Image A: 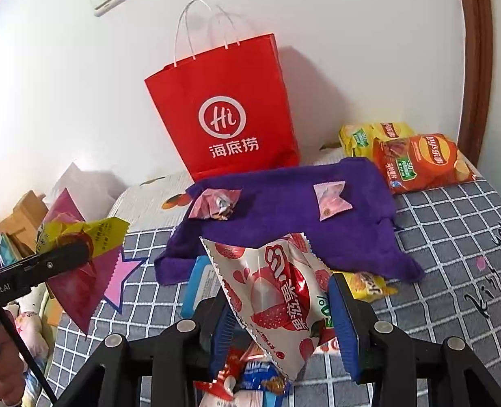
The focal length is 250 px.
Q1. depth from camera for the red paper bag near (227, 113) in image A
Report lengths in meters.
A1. 0.415

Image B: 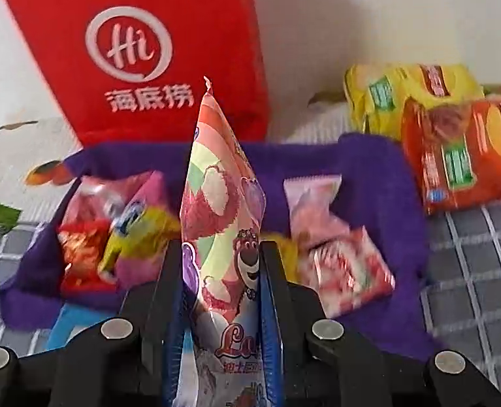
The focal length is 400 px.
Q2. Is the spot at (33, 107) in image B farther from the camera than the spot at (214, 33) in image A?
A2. yes

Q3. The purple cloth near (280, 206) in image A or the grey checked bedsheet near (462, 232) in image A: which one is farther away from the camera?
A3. purple cloth

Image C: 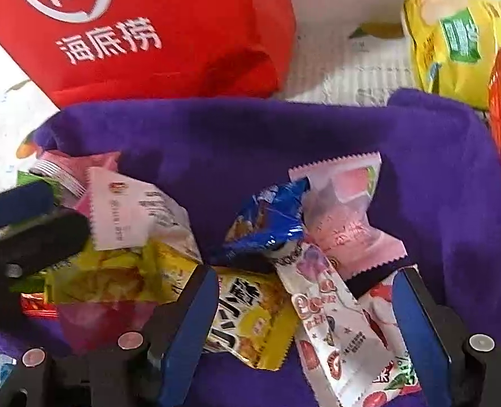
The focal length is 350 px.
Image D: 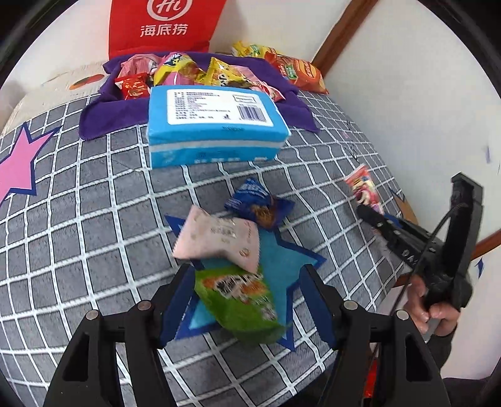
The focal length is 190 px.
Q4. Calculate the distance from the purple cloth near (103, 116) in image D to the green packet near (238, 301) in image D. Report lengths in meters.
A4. 0.258

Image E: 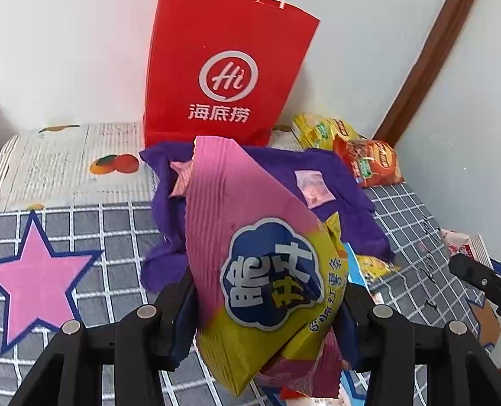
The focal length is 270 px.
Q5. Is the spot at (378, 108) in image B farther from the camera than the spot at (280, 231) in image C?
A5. yes

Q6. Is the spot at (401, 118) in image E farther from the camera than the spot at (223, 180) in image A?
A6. yes

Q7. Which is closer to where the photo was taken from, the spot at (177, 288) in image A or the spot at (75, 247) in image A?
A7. spot at (75, 247) in image A

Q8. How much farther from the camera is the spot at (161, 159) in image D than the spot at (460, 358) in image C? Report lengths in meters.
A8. 0.117

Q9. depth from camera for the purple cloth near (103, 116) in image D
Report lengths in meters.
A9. 0.167

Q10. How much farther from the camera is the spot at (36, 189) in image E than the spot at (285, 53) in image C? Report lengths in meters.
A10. 0.047

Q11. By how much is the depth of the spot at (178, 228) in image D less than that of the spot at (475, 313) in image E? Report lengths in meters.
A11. 0.193

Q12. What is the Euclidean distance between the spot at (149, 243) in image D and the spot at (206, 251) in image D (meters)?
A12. 0.054

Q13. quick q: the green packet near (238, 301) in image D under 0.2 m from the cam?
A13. yes

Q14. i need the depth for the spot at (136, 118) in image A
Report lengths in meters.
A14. 0.557

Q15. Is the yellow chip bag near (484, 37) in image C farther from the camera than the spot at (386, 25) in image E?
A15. no

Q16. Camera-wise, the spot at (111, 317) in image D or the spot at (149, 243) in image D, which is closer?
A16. spot at (111, 317) in image D

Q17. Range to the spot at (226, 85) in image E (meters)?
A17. 0.360

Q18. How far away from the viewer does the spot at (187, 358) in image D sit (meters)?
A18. 0.125

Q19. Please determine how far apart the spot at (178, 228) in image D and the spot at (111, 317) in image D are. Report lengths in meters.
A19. 0.117

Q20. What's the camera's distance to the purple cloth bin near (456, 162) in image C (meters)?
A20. 0.165

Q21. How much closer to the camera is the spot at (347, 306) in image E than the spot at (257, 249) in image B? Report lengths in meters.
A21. 0.030

